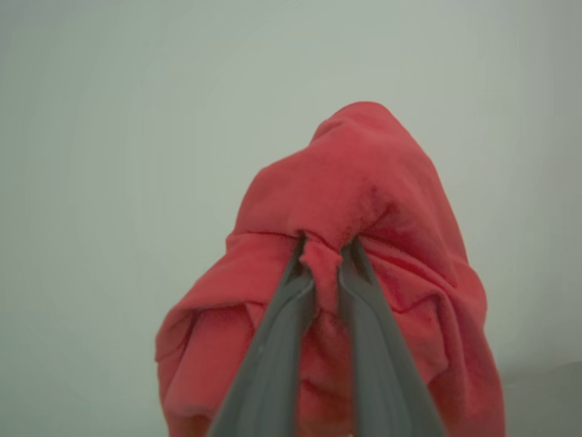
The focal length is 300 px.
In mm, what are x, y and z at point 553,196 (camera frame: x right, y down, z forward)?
(570, -47, 573)

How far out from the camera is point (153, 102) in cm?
40.9

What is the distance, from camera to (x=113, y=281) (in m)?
0.43

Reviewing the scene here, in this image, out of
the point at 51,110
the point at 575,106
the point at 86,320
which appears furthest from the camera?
the point at 575,106

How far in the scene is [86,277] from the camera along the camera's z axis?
423mm

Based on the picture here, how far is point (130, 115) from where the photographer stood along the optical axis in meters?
0.41

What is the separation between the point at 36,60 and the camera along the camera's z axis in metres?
0.38

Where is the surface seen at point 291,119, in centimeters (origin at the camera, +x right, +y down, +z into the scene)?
(0.2, -15.0, 44.7)

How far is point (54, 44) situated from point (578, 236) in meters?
1.02

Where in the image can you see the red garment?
[359,175]

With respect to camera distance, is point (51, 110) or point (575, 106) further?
point (575, 106)

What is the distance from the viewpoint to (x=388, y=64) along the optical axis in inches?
18.37

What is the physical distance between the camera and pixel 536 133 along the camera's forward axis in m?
0.55

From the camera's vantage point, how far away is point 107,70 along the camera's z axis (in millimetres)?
394

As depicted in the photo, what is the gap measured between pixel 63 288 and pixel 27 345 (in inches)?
3.69

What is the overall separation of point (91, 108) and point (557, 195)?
86.1 centimetres

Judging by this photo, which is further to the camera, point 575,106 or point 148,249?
point 575,106

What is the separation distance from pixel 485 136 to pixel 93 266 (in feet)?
2.23
